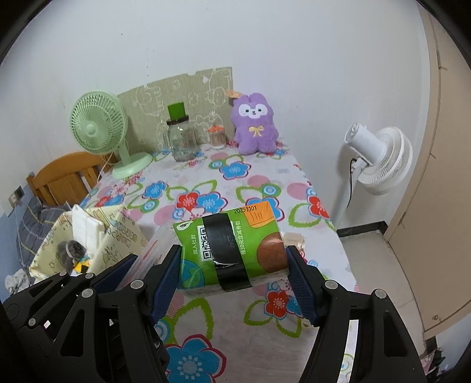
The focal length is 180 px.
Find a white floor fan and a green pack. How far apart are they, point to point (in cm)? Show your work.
White floor fan: at (383, 162), depth ≈ 46.9 cm
Green pack: at (252, 225), depth ≈ 12.0 cm
Gap across the image ≈ 53.8 cm
Depth gap = 46.9 − 12.0 = 34.9 cm
Straight-line distance = √(gap across the image² + depth gap²) = √(53.8² + 34.9²) = 64.1 cm
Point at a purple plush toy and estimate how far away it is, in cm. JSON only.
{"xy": [250, 115], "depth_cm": 51.7}
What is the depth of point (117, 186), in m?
0.505
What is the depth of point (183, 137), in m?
0.521
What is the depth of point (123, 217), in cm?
24.1
